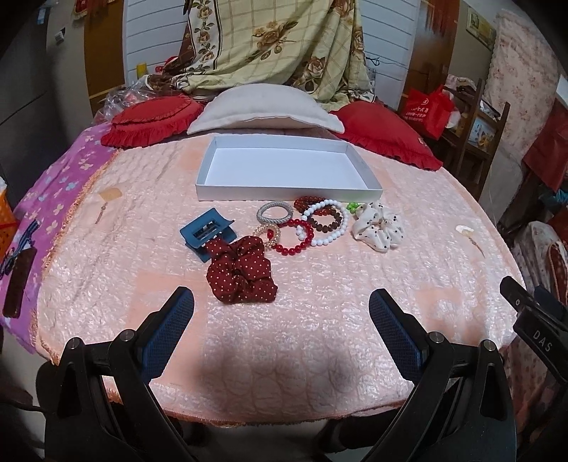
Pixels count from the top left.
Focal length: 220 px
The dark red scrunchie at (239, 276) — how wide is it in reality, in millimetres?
72 mm or so.
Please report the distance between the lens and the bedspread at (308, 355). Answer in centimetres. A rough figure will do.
Approximately 20 cm.
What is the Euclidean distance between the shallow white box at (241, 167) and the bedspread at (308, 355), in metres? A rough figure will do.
It's about 0.36 m.
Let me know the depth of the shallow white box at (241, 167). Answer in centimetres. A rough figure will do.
Depth: 43 cm.
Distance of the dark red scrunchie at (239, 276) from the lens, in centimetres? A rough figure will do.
24 cm from the camera.
